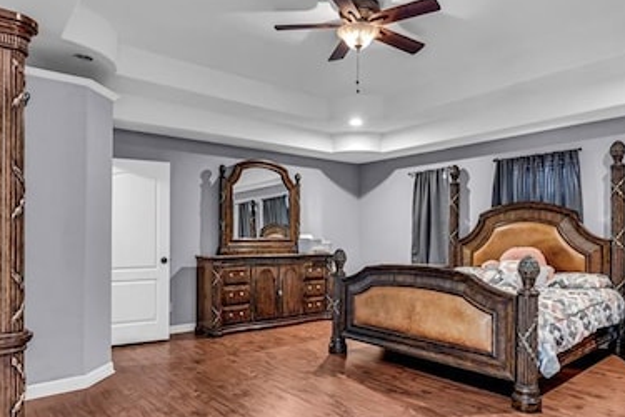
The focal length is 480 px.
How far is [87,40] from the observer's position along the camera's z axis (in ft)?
12.3

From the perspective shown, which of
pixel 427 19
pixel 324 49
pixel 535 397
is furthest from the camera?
pixel 324 49

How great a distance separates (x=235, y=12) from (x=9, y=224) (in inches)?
101

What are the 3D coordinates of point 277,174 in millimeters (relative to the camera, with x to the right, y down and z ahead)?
(-492, -483, 6955)

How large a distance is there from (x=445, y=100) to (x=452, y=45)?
1.24 metres

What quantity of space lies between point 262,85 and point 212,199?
161 centimetres

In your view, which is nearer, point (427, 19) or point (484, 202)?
point (427, 19)

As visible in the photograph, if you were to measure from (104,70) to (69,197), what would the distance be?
1182 millimetres

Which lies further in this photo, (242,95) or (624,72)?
(242,95)

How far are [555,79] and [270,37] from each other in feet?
9.47

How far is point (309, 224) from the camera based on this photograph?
7.40 meters

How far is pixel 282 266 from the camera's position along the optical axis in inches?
251

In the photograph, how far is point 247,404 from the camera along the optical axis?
3463 mm

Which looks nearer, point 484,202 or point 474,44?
point 474,44

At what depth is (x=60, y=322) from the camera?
3.83 meters

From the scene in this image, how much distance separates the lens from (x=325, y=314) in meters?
6.83

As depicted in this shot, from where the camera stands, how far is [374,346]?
15.8 feet

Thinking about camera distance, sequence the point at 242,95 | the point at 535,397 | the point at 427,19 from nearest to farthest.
the point at 535,397
the point at 427,19
the point at 242,95

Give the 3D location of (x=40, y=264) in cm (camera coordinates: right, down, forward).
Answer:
(-207, 43, 373)

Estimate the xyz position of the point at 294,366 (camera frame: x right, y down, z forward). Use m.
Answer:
(-0.17, 1.48, 4.45)

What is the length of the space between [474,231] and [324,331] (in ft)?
7.62

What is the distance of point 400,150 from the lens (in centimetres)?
693

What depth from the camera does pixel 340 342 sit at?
194 inches
